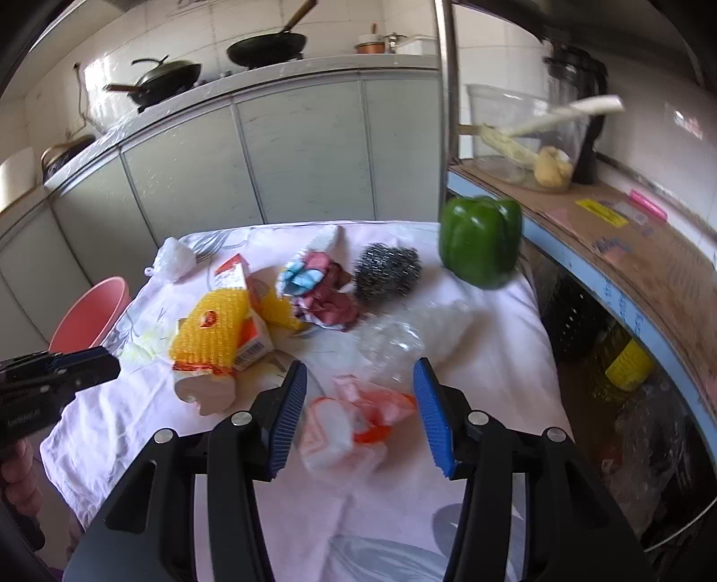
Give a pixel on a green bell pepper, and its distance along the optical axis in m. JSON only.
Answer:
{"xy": [480, 240], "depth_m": 0.220}

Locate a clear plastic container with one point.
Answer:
[527, 139]

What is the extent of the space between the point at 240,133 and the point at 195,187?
0.716ft

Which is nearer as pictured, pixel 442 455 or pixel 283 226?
pixel 442 455

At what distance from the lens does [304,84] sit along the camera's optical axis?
0.622 metres

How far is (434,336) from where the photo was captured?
7.20 inches

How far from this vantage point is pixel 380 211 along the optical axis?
999 millimetres

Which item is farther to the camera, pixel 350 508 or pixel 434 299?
pixel 434 299

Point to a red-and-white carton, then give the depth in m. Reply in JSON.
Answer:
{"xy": [255, 345], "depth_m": 0.207}

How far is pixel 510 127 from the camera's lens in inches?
14.13

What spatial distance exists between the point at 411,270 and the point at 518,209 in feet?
0.384

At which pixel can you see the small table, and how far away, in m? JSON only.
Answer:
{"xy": [502, 367], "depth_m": 0.190}

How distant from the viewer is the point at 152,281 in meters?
0.319

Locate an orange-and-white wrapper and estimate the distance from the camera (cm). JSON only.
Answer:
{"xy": [354, 423], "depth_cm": 13.7}

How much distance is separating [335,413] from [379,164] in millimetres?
906

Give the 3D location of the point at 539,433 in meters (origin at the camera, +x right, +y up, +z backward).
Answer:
(0.121, -0.093, -0.139)

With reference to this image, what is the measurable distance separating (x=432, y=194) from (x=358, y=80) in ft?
1.759

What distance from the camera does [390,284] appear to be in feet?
0.795

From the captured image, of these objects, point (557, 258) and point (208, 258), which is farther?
point (208, 258)

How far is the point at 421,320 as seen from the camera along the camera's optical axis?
19.0 centimetres

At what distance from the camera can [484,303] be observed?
0.240m

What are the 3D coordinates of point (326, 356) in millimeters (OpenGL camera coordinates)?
(-28, -50, -224)

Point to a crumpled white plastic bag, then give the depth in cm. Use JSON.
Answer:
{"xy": [173, 262], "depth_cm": 30.4}
